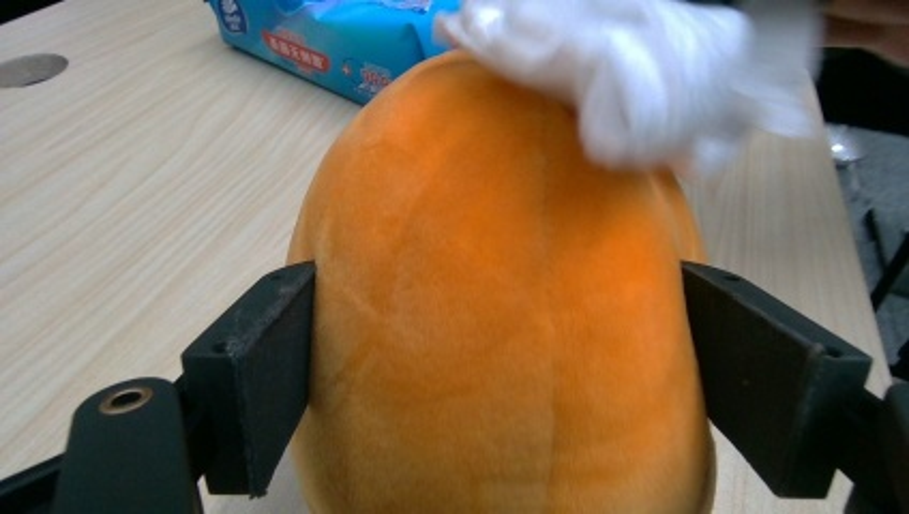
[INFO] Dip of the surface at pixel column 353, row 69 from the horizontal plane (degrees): 90
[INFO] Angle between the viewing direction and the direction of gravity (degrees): 41
